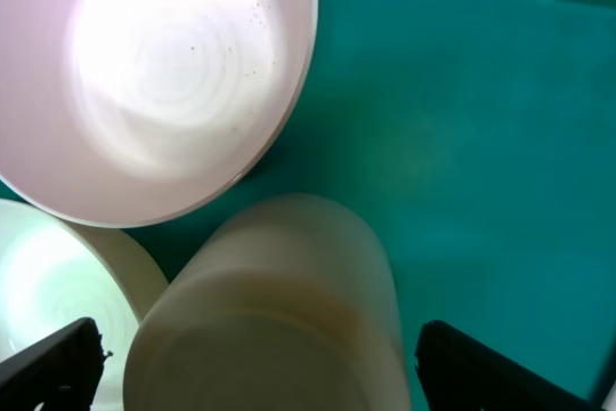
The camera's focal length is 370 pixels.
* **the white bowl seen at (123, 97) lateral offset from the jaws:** Left 2.2 inches.
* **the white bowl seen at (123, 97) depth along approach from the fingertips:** 3.3 inches.
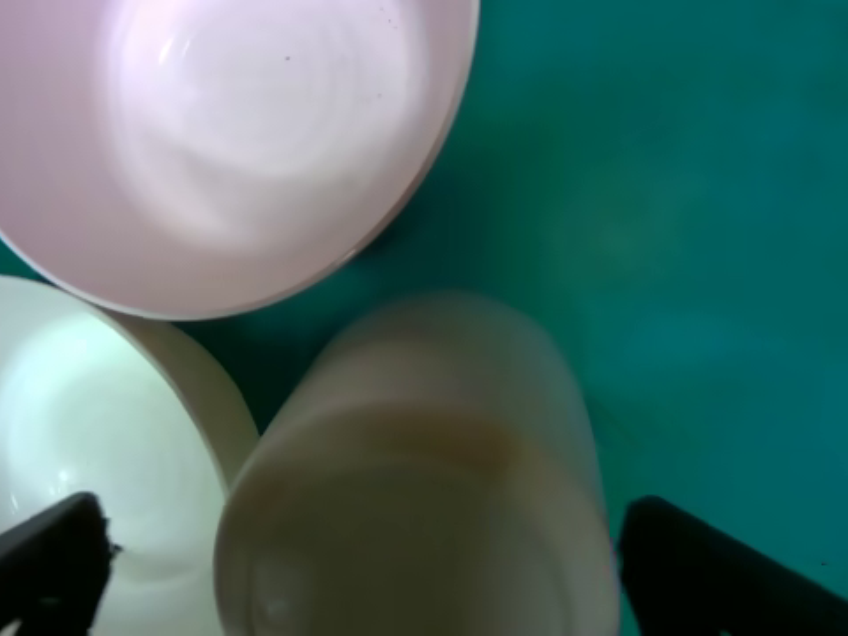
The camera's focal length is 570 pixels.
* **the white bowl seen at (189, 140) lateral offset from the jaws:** Left 1.9 inches.
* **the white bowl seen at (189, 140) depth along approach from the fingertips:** 3.6 inches.
